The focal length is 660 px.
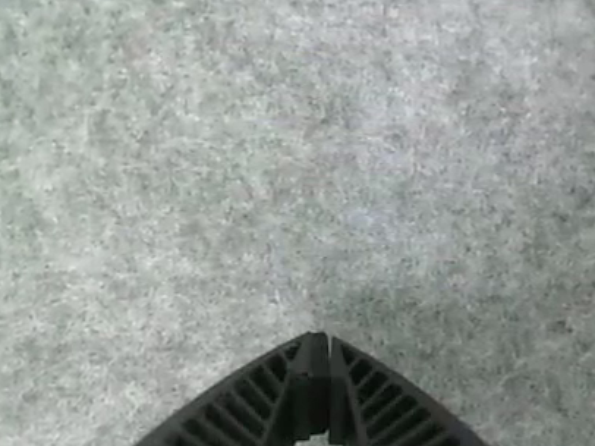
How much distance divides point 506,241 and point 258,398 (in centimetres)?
6.1

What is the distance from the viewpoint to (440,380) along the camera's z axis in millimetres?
132

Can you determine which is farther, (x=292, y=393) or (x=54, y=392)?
(x=54, y=392)

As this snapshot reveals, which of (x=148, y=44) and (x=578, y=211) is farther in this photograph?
(x=148, y=44)

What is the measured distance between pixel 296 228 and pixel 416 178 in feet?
0.09

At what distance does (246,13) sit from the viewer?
0.15 m

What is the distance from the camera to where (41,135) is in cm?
15.4

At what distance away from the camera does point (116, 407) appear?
0.14 metres

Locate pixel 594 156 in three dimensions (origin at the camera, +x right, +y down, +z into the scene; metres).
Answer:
(0.062, -0.014, 0.134)

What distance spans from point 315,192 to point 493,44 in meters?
0.05

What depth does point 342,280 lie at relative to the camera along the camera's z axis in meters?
0.14

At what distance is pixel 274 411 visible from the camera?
10.6 centimetres

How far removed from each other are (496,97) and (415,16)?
0.03 metres

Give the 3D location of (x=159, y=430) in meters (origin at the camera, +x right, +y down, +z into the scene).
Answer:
(-0.020, 0.030, 0.099)

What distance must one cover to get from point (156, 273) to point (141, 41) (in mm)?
52

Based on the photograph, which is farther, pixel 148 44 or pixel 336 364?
pixel 148 44

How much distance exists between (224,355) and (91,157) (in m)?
0.05

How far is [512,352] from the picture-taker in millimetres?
131

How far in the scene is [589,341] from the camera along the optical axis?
129 millimetres

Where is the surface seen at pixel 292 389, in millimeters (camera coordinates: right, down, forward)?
(-1, 29, 114)

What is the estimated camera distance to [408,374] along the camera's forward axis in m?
0.13
